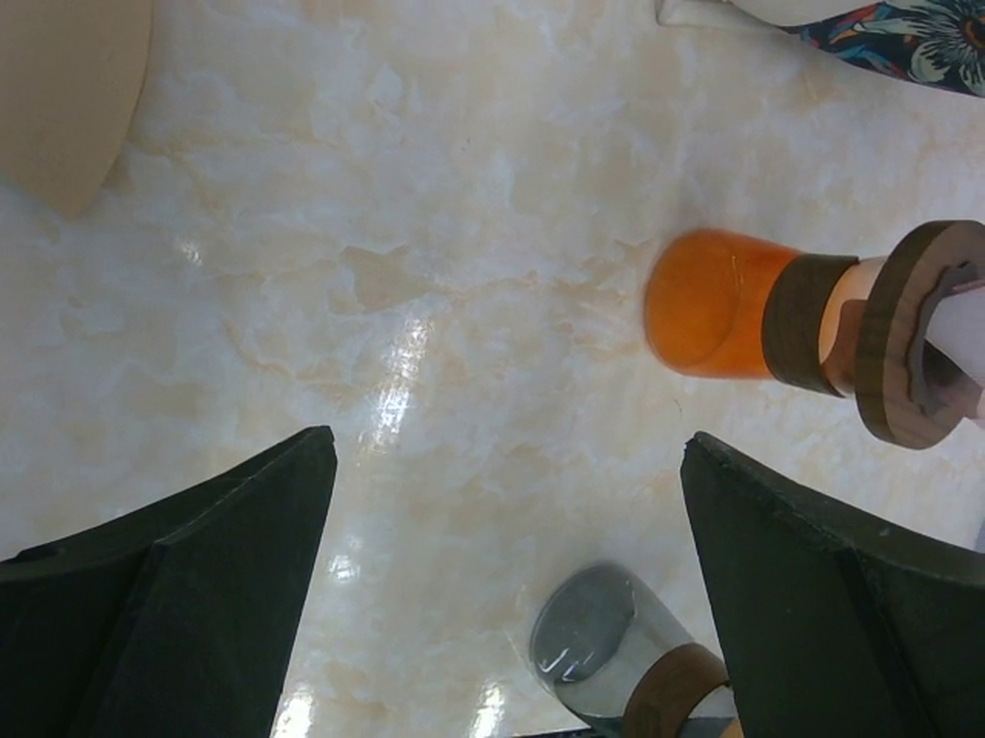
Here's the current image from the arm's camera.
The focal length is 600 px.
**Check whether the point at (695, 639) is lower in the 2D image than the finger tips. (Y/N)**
Y

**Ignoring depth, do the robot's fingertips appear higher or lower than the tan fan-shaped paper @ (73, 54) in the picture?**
lower

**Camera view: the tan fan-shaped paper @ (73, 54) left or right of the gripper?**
left

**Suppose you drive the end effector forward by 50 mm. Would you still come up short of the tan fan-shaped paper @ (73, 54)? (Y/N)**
Y

